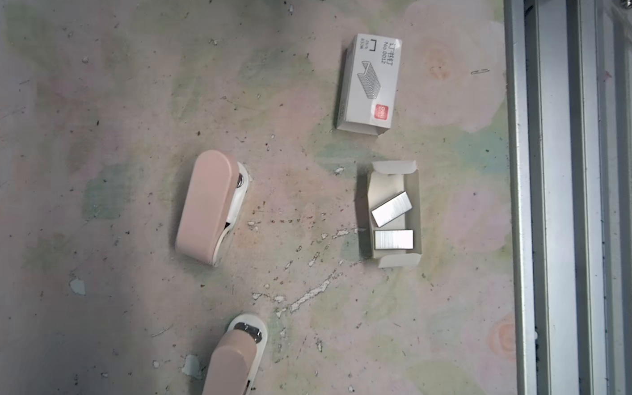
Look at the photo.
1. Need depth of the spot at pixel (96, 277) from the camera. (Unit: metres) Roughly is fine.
0.19 m
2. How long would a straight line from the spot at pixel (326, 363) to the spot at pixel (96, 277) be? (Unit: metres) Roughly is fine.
0.17 m
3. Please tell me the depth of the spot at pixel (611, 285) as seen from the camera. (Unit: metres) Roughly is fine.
0.22 m
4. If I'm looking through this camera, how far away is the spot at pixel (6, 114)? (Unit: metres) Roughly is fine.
0.20 m
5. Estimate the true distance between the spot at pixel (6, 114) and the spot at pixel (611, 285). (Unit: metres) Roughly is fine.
0.43 m
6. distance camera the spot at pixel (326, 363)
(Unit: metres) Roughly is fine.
0.20 m
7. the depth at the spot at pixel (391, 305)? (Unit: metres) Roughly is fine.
0.21 m
